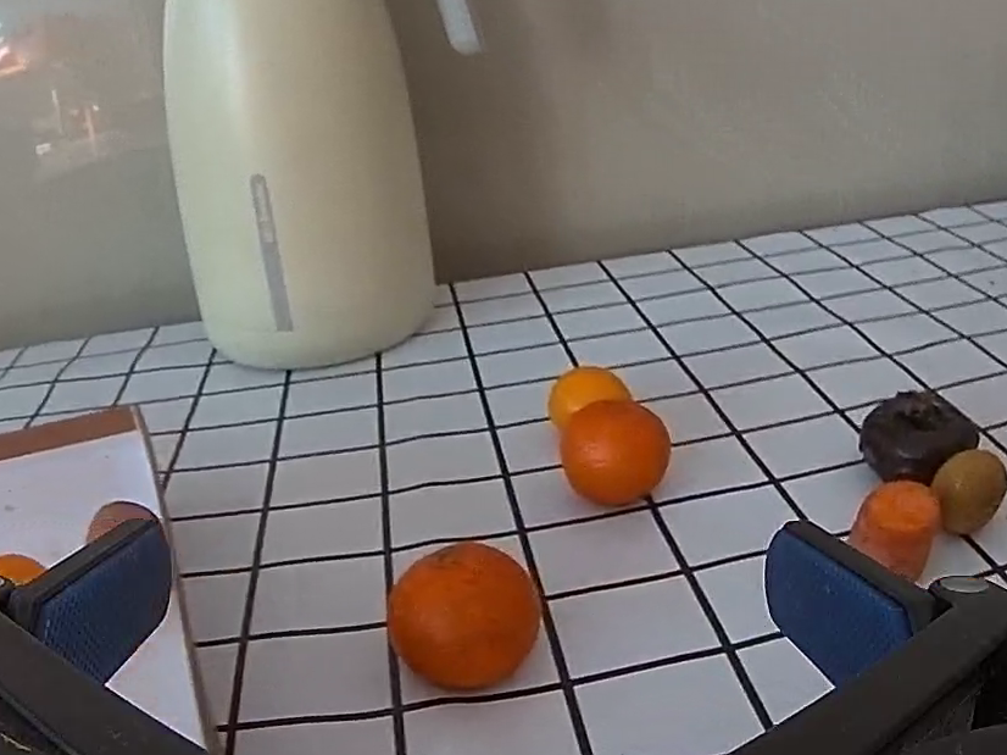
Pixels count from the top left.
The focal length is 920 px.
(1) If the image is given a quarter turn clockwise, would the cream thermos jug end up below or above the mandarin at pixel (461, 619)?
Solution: above
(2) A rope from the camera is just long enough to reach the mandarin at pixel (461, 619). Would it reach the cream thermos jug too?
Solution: no
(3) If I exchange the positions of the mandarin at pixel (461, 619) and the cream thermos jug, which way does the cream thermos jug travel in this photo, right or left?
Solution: right
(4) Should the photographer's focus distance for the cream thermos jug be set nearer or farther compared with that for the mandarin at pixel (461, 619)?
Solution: farther
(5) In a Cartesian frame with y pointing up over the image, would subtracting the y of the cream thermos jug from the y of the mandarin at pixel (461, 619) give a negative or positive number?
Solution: negative
